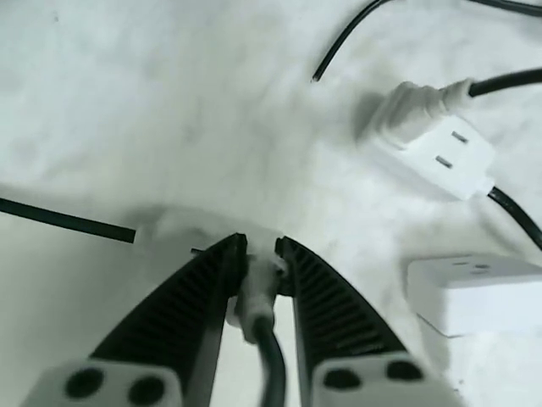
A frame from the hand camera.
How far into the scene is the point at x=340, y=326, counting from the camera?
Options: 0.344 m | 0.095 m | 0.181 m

0.095 m

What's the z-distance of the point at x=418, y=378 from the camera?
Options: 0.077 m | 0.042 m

0.077 m

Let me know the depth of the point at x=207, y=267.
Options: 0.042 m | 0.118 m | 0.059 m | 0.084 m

0.118 m

